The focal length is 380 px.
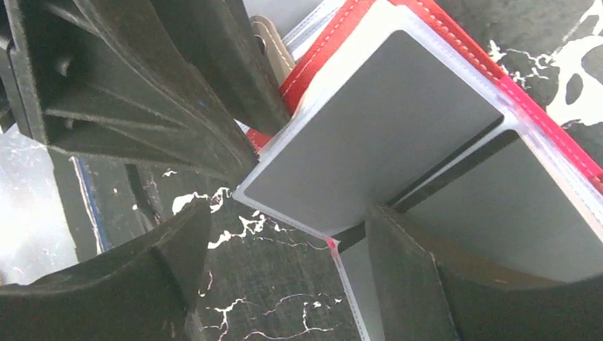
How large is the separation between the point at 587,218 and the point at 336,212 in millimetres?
84

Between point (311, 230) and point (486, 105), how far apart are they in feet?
0.279

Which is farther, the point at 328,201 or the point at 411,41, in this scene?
the point at 328,201

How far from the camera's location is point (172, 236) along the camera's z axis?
0.103 metres

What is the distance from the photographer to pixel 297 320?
0.206 metres

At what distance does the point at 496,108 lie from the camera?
12.7 cm

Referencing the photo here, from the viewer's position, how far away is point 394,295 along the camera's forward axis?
0.363 feet

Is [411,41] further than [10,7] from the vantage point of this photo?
Yes

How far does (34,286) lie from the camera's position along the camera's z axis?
63 mm

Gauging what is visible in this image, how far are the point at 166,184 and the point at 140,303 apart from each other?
0.627 feet

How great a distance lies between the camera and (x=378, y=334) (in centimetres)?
15.7

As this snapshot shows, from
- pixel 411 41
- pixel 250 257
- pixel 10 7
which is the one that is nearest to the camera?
pixel 10 7

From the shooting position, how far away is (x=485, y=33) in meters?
0.137

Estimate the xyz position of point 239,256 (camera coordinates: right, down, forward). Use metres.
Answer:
(-0.037, 0.052, 0.227)

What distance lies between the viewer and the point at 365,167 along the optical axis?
0.144m

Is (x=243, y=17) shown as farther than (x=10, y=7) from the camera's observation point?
Yes

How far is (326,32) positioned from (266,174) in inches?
2.38

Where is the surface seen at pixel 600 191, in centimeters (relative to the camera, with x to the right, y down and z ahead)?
(9.3, 0.6, 11.9)

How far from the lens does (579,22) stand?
0.121 metres

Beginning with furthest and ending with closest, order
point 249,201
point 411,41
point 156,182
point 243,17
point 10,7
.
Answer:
point 156,182 > point 249,201 > point 243,17 > point 411,41 > point 10,7

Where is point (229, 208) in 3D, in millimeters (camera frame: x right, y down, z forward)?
(-44, 23, 227)

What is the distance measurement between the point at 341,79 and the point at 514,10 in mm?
67

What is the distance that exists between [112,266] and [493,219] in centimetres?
11.4
